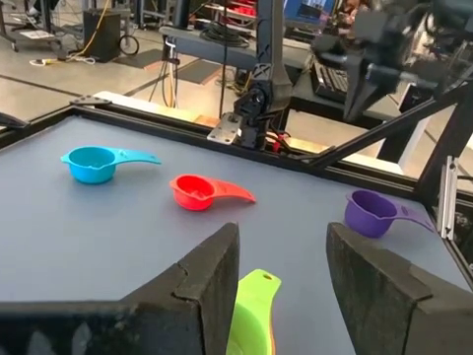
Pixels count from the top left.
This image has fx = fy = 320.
what move, relative to the hand itself, reaches the green cup at column 250, row 338
Report lengths in centimetres. Roughly is fine.
=> left: 1 centimetre; down: 16 centimetres; forward: 10 centimetres
The purple cup at column 369, row 213, relative to the gripper: left side or right side?
=> right
Give me the fingertip distance to the purple handle at column 404, row 215. Report lengths in centimetres. Roughly is fine.
=> 42 centimetres
What side-to-side motion aligns the claw with the blue cup at column 93, row 162 in centimetres? Roughly is fine.
=> left: 25 centimetres
Compute the distance along the gripper's forward axis from the finger tips to the blue cup at column 93, row 162. Report lengths in centimetres. Roughly is fine.
=> 35 centimetres
Tell me how far into the scene the purple cup at column 369, row 213 sits, measured from the camera. Report lengths in centimetres. Roughly is fine.
=> 46 centimetres
